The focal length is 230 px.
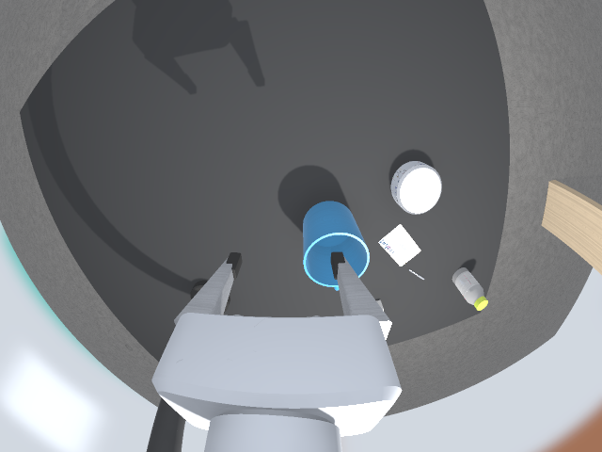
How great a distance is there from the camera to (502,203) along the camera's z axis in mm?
378

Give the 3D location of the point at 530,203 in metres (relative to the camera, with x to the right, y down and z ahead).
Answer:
(1.853, -0.178, 1.232)

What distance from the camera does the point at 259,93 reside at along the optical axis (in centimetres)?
30.4

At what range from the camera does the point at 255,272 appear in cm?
45.0

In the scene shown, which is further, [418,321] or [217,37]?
[418,321]

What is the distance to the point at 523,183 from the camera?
3.809 feet

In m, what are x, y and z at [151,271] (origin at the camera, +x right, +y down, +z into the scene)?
(-0.343, 0.105, 0.458)

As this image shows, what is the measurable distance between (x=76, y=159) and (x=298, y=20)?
20.41 inches

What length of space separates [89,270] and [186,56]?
61.5 centimetres

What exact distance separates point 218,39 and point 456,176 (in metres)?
0.46

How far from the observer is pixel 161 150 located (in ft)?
1.11

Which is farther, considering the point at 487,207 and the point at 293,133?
the point at 487,207

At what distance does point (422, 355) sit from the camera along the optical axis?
2.04 m

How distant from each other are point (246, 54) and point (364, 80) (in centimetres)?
17.9

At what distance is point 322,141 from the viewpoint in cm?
33.8

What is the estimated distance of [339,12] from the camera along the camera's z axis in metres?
0.24

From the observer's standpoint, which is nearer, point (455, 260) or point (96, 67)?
point (96, 67)
